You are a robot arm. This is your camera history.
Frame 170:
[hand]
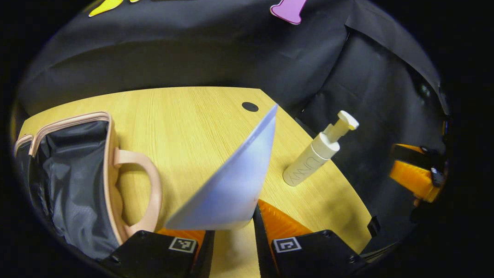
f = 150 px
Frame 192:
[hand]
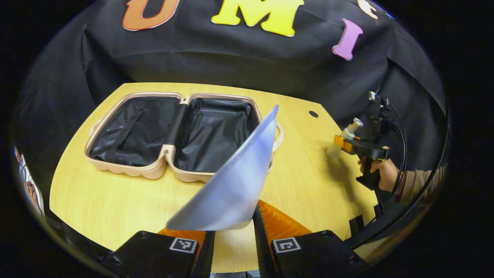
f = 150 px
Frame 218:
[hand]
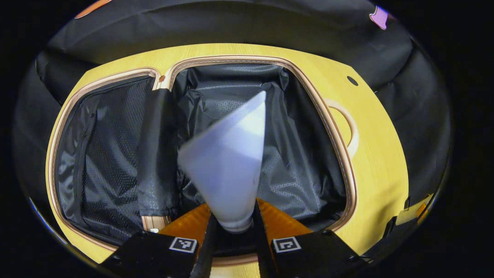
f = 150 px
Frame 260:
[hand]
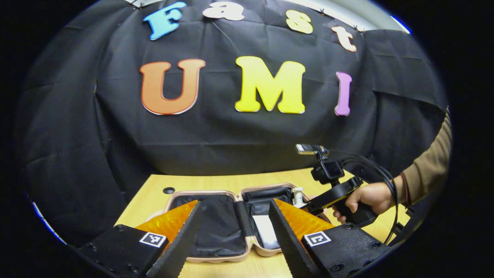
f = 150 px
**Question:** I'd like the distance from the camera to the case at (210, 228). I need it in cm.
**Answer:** 30.4

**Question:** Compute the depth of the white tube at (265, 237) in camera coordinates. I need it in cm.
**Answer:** 31.1

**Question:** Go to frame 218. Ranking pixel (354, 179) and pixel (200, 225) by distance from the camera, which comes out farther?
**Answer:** pixel (354, 179)

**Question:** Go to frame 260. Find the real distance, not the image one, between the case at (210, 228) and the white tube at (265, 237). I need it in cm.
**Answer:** 15.4

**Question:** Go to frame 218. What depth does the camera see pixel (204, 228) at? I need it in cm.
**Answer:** 8.3

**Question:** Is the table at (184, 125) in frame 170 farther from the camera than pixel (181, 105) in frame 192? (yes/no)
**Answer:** no

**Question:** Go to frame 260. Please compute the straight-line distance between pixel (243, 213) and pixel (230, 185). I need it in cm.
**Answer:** 24.8

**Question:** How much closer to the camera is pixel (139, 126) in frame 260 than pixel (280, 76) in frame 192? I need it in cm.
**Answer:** 10.9

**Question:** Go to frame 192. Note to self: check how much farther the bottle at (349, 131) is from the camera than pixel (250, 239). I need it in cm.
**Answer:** 13.6

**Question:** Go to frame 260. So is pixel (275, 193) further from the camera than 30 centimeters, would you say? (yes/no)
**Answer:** yes

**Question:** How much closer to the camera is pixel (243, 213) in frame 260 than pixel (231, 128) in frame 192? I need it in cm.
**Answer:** 10.5

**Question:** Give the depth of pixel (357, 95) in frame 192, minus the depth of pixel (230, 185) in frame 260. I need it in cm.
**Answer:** 14.1

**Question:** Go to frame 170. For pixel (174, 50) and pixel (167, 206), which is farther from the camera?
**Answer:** pixel (174, 50)

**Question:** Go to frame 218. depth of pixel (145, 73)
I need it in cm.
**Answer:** 17.7

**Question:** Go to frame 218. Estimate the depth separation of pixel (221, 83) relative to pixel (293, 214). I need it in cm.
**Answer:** 7.6

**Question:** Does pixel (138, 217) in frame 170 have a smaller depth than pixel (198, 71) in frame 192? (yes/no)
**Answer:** yes

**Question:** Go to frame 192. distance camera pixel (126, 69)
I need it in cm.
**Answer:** 43.6

